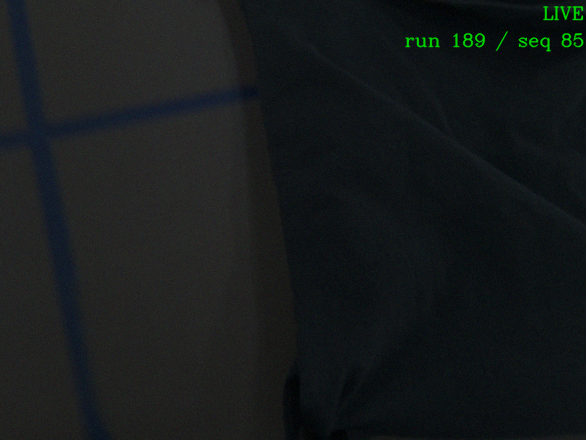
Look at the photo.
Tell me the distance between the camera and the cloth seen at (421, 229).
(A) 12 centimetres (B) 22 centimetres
(B)
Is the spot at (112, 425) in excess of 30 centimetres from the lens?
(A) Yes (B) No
(B)
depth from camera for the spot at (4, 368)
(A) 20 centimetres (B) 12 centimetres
(A)
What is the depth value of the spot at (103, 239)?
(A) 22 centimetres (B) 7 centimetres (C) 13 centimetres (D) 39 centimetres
(A)
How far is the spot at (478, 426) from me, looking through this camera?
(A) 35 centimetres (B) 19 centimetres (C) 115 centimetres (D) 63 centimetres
(B)
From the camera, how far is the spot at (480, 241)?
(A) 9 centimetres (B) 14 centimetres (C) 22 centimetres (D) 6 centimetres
(C)
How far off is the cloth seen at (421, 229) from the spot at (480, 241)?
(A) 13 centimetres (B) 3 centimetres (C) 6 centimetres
(B)
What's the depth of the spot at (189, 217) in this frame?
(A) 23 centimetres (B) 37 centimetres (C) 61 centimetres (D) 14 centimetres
(A)
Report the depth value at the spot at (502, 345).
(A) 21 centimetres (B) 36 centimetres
(A)
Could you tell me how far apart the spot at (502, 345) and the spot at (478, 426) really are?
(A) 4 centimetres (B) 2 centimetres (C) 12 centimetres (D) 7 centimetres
(A)
